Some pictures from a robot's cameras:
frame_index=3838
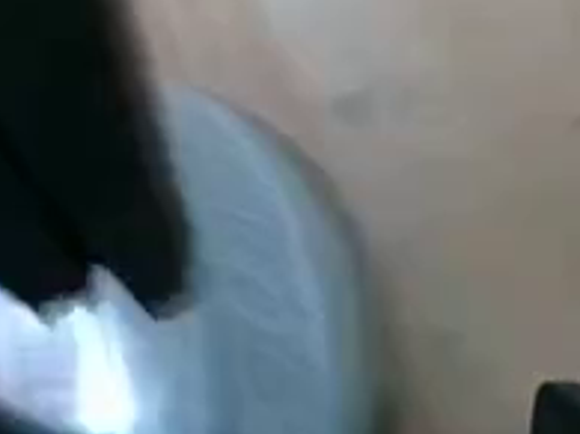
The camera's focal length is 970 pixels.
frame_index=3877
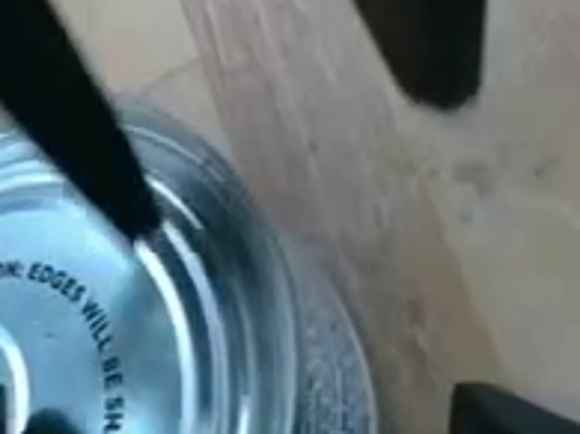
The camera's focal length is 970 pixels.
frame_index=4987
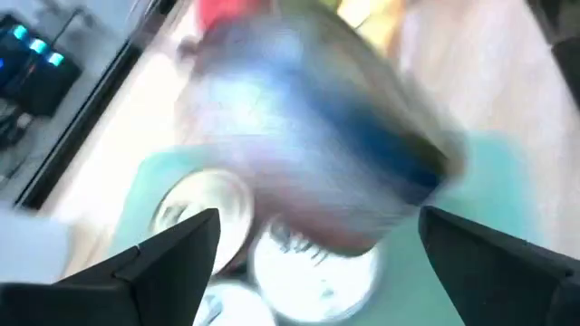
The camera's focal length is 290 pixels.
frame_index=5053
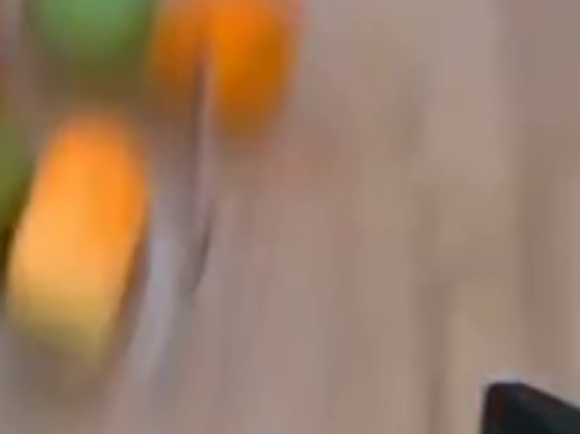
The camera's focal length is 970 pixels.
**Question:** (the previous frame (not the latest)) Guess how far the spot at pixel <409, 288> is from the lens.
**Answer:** Around 8.1 in.

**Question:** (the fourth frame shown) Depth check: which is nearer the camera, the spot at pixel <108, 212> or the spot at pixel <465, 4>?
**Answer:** The spot at pixel <108, 212>.

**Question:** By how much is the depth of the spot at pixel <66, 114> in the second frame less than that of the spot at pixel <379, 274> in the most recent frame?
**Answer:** 14.6 in.

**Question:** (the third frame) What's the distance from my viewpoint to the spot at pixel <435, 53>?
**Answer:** Around 11.4 in.

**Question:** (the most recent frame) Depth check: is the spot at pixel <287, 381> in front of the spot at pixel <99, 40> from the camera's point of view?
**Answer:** Yes.

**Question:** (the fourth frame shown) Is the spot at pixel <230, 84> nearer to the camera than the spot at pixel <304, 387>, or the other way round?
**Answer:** The spot at pixel <304, 387>.

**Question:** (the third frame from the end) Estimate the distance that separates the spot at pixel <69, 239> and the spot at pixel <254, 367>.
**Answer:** Around 1.2 in.

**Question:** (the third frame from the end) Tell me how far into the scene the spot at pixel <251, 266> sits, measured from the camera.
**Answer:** Around 4.1 in.

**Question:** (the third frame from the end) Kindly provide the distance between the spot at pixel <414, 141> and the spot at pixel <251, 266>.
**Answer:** Around 1.4 in.

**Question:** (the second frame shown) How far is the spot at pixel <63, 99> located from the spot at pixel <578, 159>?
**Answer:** Around 2.5 in.

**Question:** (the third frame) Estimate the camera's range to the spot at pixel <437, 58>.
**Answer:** Around 11.3 in.

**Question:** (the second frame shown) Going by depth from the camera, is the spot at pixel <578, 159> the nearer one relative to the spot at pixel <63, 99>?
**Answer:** No.

